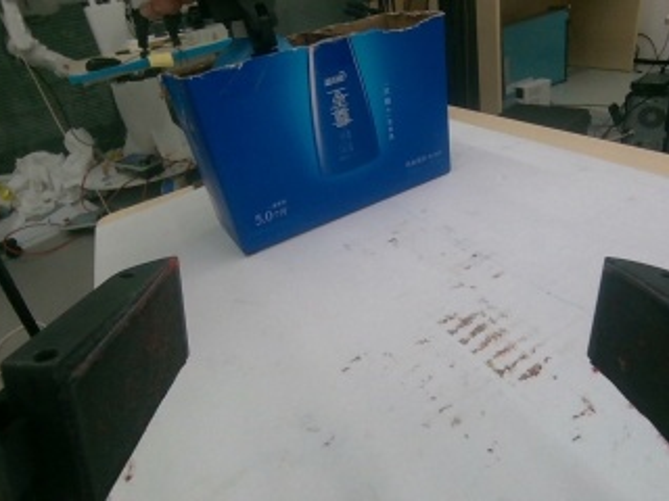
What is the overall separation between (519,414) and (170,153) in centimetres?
323.8

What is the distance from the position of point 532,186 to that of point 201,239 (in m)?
0.359

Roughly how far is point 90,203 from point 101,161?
34.2 centimetres

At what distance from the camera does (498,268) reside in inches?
13.61

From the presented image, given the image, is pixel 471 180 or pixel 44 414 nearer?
pixel 44 414

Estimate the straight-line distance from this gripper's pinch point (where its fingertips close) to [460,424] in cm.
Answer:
16.3

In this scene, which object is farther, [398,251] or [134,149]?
[134,149]

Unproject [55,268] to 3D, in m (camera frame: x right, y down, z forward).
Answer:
(-1.775, 0.113, 2.922)

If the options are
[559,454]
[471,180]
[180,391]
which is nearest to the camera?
[559,454]

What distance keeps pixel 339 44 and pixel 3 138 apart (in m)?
4.119

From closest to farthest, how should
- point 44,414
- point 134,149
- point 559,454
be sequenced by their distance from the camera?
point 44,414 → point 559,454 → point 134,149

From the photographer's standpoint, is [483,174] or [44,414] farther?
[483,174]

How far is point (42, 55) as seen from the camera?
8.365 ft

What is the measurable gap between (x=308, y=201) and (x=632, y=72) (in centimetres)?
270.9

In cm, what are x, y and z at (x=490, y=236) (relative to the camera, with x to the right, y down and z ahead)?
(13.3, -1.2, 38.5)

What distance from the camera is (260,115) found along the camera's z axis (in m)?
0.397

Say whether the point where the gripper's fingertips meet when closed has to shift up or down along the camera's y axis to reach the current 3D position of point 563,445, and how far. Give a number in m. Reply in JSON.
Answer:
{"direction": "down", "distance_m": 0.088}

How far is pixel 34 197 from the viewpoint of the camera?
11.467ft

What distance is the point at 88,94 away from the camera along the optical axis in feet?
11.720

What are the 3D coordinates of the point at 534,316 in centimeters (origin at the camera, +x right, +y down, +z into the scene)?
(13.1, 4.3, 29.4)

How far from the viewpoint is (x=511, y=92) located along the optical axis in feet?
7.567

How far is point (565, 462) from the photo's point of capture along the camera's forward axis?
0.208 metres

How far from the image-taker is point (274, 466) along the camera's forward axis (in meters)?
0.242

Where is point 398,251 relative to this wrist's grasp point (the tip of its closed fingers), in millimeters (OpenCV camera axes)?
(45, -6, 285)

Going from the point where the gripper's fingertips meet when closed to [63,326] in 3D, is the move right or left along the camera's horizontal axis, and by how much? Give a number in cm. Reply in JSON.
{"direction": "left", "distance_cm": 5.0}

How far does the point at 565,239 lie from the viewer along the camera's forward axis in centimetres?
35.9

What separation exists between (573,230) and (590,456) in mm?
211
